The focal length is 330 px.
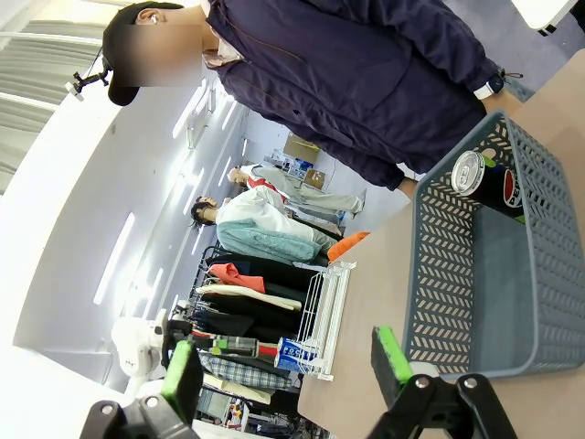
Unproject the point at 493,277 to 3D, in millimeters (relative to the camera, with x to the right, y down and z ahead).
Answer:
(318, 74, 447)

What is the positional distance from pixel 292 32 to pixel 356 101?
0.177 metres

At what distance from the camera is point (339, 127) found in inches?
26.29

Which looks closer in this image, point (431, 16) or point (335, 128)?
point (431, 16)

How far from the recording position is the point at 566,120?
0.340 metres

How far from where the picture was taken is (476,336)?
17.05 inches

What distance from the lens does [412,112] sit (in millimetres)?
579

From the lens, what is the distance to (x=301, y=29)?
51.6cm

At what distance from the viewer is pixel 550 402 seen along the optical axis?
0.280 m

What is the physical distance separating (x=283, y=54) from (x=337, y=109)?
14.9cm

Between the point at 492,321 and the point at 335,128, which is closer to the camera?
the point at 492,321

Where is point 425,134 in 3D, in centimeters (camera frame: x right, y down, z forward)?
(27.4, -18.9, 60.8)

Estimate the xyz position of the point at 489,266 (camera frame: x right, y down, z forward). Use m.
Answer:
(0.319, 0.058, 0.460)

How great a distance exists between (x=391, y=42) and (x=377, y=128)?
175mm

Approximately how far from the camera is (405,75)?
0.541 m

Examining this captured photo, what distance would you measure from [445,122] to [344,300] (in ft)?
2.038

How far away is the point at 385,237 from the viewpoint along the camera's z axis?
2.899 ft

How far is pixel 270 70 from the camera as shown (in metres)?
0.608

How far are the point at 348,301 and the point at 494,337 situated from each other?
1.968 ft

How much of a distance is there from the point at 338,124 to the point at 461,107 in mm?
254

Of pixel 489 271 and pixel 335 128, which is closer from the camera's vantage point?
pixel 489 271
